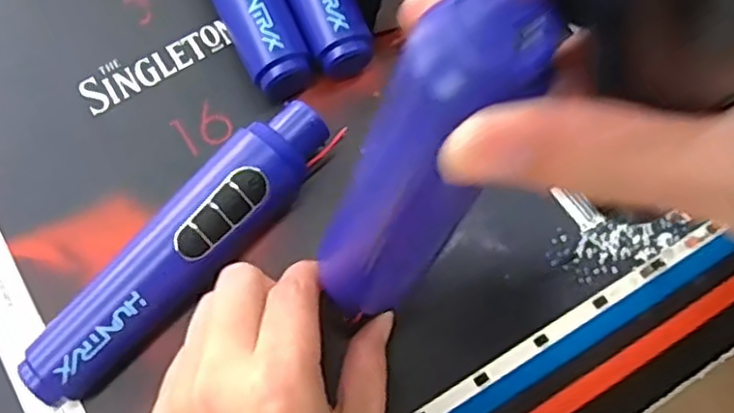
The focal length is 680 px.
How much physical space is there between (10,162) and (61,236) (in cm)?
5.1

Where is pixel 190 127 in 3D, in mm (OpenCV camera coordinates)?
(-95, -42, 344)

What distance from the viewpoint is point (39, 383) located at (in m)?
0.270

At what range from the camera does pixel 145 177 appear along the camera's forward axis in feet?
1.099

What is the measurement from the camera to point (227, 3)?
1.128 feet

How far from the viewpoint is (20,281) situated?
1.019 ft

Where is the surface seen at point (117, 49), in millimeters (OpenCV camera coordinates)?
(-138, -86, 353)

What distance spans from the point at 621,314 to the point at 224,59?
0.749 feet

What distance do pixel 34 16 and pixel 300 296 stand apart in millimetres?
234

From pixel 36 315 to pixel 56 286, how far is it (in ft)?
0.054

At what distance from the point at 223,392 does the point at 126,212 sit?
0.448ft

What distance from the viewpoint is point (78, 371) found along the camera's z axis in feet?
0.900

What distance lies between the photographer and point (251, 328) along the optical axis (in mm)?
251

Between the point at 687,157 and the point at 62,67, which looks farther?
the point at 62,67

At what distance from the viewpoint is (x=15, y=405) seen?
291 millimetres

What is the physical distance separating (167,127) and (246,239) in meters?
0.086

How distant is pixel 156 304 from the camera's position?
0.286 metres

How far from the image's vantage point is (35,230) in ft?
1.046

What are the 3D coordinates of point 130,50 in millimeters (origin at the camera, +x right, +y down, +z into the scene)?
(-131, -85, 354)
